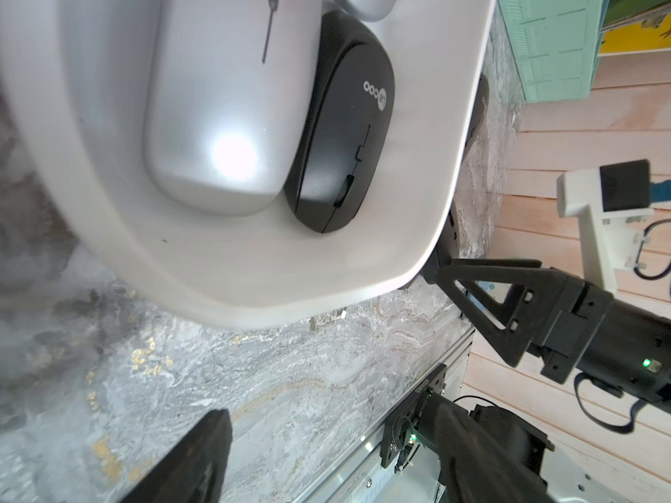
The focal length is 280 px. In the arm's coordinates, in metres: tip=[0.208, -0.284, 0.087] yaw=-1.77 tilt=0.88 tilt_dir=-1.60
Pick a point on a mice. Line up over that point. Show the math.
Mice: pixel (235, 56)
Where the gripper would land: (221, 333)
Offset right in the picture ≈ 0.002 m
Offset up in the picture ≈ 0.106 m
Picture right, in the arm's axes = (cos(yaw), sin(yaw)) = (cos(-1.77), sin(-1.77)) = (-0.198, -0.980)
Picture up, in the arm's axes = (-sin(yaw), cos(yaw)) = (0.980, -0.198)
Move = offset right × picture right + offset up × picture up = 0.002 × (-0.198, -0.980) + 0.106 × (0.980, -0.198) = (0.103, -0.023) m
Target = tip + move = (0.208, -0.284) + (0.103, -0.023) = (0.311, -0.307) m
Length of the move = √(0.103² + (-0.023)²) = 0.106 m
Lined up before the move (within 0.02 m)? 0.106 ≥ 0.02, so no
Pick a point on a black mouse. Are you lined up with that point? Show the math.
Black mouse: pixel (336, 161)
Where the gripper would land: (221, 333)
Offset right in the picture ≈ 0.049 m
Offset up in the picture ≈ 0.075 m
Picture right, in the arm's axes = (cos(yaw), sin(yaw)) = (cos(-1.77), sin(-1.77)) = (-0.198, -0.980)
Picture up, in the arm's axes = (-sin(yaw), cos(yaw)) = (0.980, -0.198)
Move = offset right × picture right + offset up × picture up = 0.049 × (-0.198, -0.980) + 0.075 × (0.980, -0.198) = (0.064, -0.063) m
Target = tip + move = (0.208, -0.284) + (0.064, -0.063) = (0.272, -0.347) m
Length of the move = √(0.064² + (-0.063)²) = 0.090 m
Lined up (within 0.02 m)? 0.090 ≥ 0.02, so no
